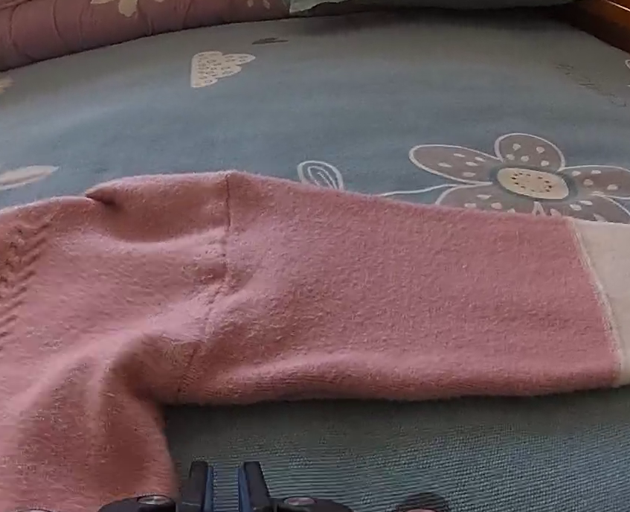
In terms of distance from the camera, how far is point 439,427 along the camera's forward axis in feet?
0.626

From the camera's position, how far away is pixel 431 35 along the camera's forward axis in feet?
2.076

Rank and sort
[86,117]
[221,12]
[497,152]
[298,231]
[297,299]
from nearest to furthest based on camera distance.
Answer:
[297,299] < [298,231] < [497,152] < [86,117] < [221,12]

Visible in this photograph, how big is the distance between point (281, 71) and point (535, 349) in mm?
420

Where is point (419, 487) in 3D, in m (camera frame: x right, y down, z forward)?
(0.037, 0.075, 0.172)

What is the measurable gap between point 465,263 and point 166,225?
0.155m

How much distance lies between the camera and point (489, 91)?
480 mm

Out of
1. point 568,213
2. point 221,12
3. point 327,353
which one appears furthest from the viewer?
point 221,12

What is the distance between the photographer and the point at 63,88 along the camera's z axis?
0.603m

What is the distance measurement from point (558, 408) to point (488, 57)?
0.472 meters

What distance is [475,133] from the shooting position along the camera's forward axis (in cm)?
40.7

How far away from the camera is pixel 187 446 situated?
19.0 centimetres

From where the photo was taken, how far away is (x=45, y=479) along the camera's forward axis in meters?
0.163

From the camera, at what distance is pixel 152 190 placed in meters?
0.305

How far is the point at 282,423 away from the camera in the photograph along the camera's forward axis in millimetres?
197

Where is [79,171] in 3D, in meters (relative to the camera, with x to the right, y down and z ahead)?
(-0.175, -0.068, 0.391)

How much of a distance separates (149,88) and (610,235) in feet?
1.478

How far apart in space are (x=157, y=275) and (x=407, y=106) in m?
0.281

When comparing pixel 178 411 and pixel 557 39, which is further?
pixel 557 39

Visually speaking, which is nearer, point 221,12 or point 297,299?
point 297,299

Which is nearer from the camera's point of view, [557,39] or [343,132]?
[343,132]

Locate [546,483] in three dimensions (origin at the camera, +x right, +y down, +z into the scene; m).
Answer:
(0.083, 0.073, 0.168)
